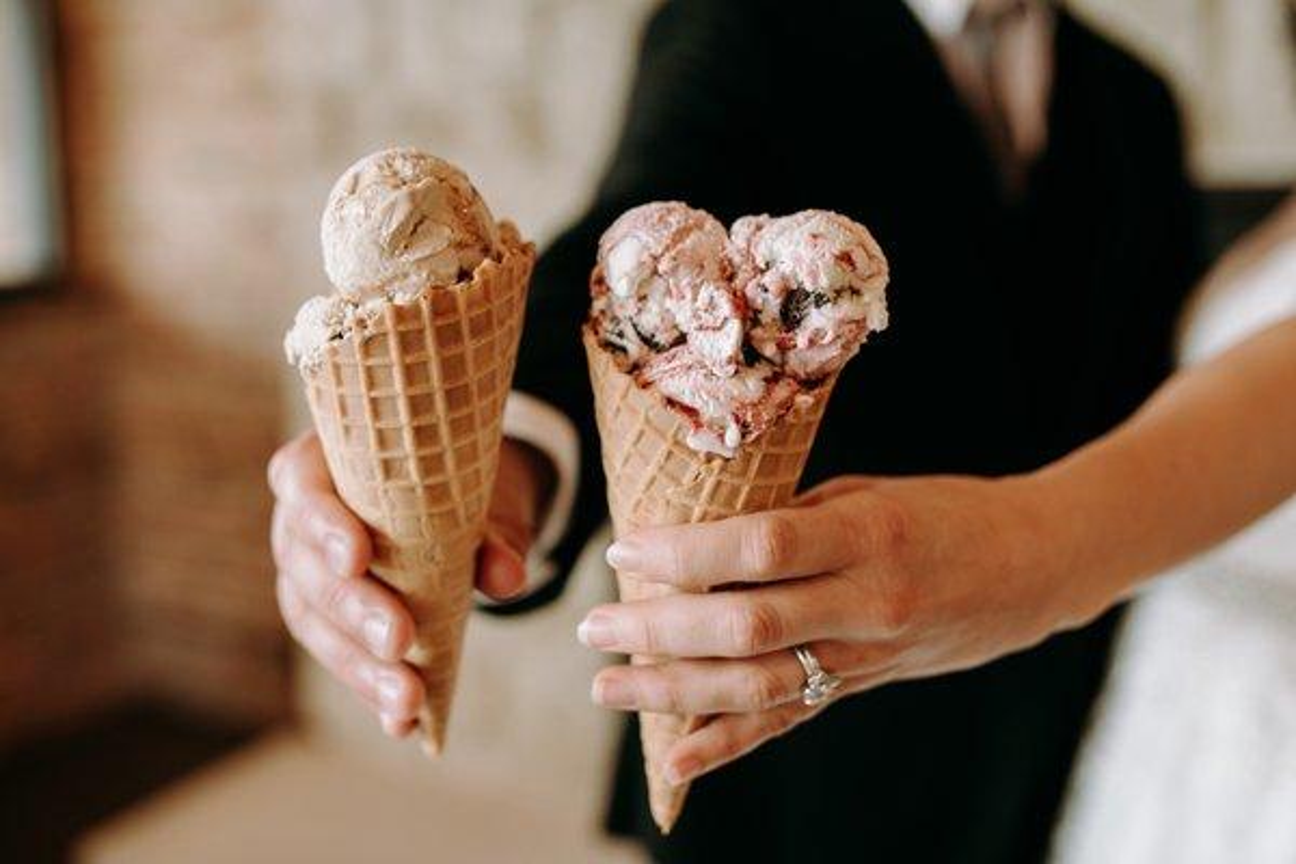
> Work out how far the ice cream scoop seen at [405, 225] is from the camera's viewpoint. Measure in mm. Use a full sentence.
Looking through the camera, the ice cream scoop seen at [405, 225] is about 540 mm away.
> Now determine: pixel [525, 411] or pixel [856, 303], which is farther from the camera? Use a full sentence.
Of pixel [525, 411] and pixel [856, 303], the more distant from the viewpoint is pixel [525, 411].
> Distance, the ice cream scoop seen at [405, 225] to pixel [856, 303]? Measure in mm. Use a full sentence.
The estimated distance from pixel [856, 303] to the ice cream scoop seen at [405, 225] is 144 mm.
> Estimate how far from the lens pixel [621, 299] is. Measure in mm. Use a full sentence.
Relative to the camera, pixel [621, 299] sits at a depth of 551 mm.
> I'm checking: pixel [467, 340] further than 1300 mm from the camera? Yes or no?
No
